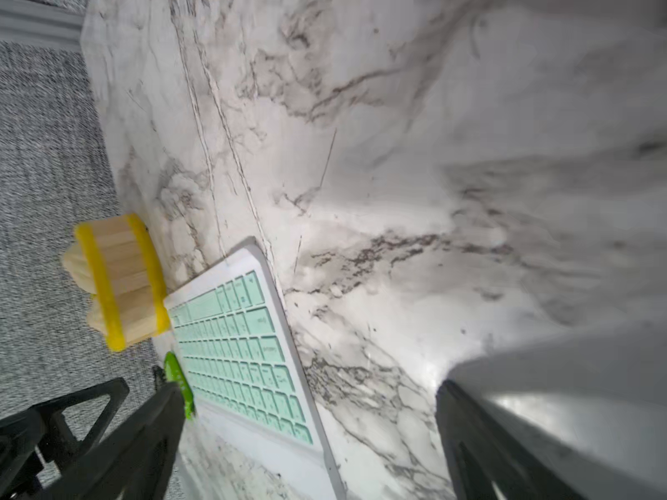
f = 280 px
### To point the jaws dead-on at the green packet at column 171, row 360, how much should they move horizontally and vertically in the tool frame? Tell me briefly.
You'd move 202 millimeters left and 227 millimeters down.

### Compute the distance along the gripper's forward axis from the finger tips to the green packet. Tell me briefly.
Roughly 223 millimeters.

